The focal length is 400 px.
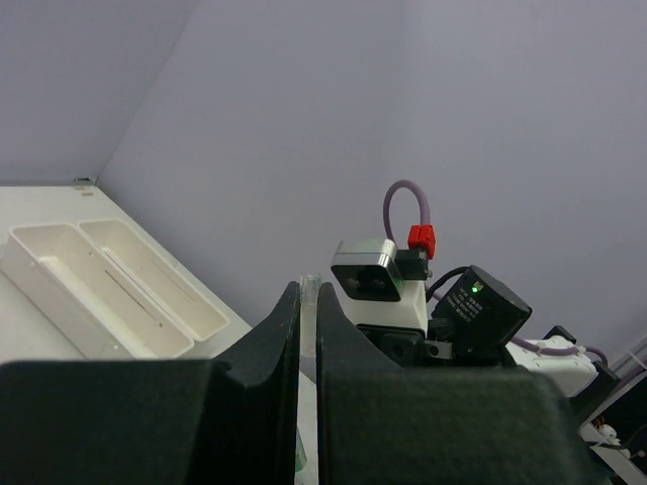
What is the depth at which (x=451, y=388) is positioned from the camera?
0.109ft

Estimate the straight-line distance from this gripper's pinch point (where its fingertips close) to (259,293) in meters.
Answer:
0.696

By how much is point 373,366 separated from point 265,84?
779 millimetres

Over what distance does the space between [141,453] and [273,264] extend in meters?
0.786

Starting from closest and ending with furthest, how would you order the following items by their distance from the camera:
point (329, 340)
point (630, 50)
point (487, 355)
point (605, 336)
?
point (329, 340)
point (487, 355)
point (630, 50)
point (605, 336)

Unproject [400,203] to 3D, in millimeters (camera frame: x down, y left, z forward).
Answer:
(-78, -131, 730)

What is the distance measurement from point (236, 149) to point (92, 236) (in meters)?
0.313

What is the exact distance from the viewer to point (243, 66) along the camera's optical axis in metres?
0.771

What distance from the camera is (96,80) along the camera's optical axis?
0.698 meters

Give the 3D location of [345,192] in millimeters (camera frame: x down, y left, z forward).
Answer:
(-101, -30, 755)

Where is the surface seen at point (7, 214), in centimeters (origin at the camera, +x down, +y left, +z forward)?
(-4.8, 49.7, 60.1)

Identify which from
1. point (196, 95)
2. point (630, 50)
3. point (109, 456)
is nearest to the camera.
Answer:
point (109, 456)

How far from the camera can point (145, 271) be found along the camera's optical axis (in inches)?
26.45

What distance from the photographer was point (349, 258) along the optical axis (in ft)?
0.836

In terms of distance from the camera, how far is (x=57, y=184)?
778 millimetres

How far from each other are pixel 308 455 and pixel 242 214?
46.4cm

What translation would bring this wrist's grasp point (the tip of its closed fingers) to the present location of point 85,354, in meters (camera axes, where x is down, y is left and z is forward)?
(0.113, 0.300, 0.344)

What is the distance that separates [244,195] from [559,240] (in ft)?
1.947

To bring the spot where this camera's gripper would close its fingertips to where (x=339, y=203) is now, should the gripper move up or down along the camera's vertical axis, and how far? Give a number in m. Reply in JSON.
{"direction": "up", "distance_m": 0.105}

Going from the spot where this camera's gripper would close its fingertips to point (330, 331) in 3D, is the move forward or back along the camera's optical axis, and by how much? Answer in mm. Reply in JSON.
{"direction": "back", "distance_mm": 51}

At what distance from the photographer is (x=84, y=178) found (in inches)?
33.21

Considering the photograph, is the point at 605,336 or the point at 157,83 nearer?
the point at 605,336

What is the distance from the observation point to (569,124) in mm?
644

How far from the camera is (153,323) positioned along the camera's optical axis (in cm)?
56.2

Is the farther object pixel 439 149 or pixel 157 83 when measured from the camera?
pixel 157 83

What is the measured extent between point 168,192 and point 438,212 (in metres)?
0.564

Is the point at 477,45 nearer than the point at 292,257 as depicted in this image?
Yes
